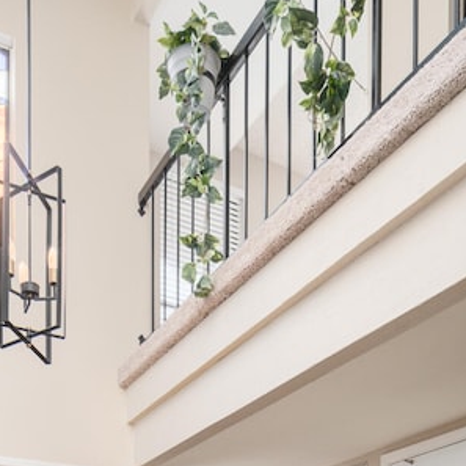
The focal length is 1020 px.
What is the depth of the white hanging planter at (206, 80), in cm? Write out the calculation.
Edges: (206, 47), (206, 111)
Physical size: about 27.9 cm
Apparent size = 111 - 47 = 64 px
Depth = focal length * physical size / apparent size = 1020 * 27.9 / 64 = 444.7 cm
